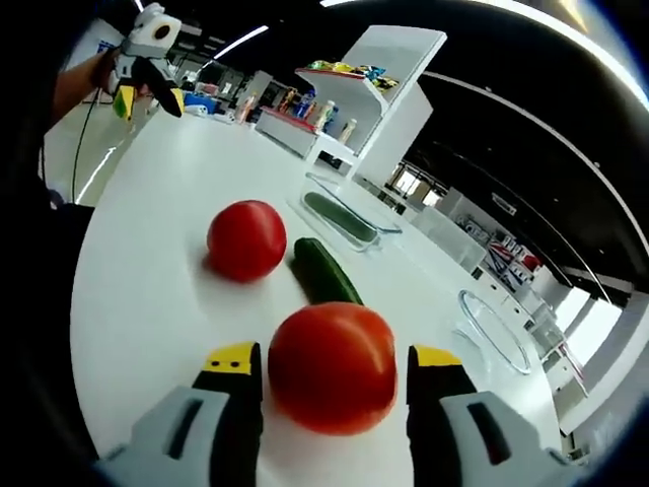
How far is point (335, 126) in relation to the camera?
125.5cm

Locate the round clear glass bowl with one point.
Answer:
(493,331)

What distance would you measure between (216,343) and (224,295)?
0.148 ft

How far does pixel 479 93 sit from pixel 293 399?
12.290 feet

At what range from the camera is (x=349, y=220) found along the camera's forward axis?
1.202 feet

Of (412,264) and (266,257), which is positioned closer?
(266,257)

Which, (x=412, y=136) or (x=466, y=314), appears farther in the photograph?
(x=412, y=136)

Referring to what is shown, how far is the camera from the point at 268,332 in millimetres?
146

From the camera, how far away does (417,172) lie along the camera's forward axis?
5239 mm

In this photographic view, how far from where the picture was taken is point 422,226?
120.1 centimetres

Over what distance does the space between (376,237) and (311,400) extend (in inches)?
12.16

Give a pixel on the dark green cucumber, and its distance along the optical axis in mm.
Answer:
[326,272], 208 mm

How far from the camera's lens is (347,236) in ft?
1.24

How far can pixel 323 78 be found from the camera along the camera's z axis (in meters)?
1.06

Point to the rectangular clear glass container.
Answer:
(347, 218)

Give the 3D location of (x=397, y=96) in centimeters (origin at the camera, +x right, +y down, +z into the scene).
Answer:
(36.8, -90.4, 104.6)

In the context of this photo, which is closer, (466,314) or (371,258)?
(466,314)

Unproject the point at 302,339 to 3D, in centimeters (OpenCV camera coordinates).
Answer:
(-1.4, 4.0, 8.2)

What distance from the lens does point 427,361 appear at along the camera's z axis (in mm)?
82

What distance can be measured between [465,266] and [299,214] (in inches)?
40.17
